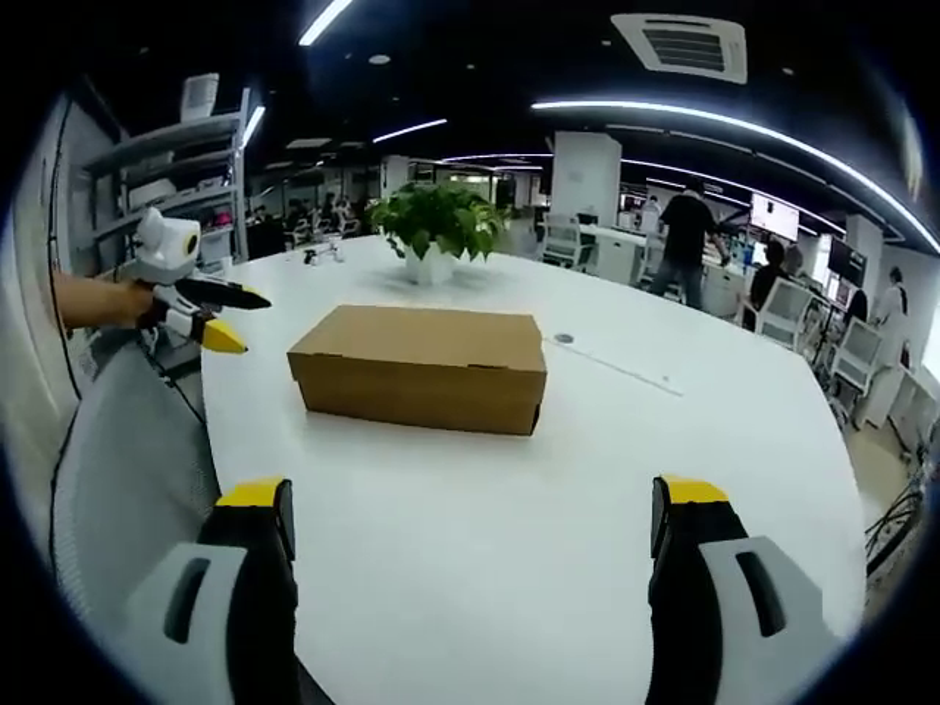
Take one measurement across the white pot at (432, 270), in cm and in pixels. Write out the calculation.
Physical size ≈ 14.5 cm
Edge pixels: (405, 267), (455, 260)
Size in pixels = sqrt((455 - 405)^2 + (267 - 260)^2) = 50 px
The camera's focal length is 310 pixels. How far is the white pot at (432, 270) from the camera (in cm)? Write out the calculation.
Depth = focal length * physical size / size in pixels = 310 * 14.5 / 50 = 89.9 cm
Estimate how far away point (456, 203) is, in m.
0.748
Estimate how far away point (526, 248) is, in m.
4.804
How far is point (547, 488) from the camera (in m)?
0.278
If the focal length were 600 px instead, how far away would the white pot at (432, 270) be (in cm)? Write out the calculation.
Depth = focal length * physical size / size in pixels = 600 * 14.5 / 50 = 174.0 cm
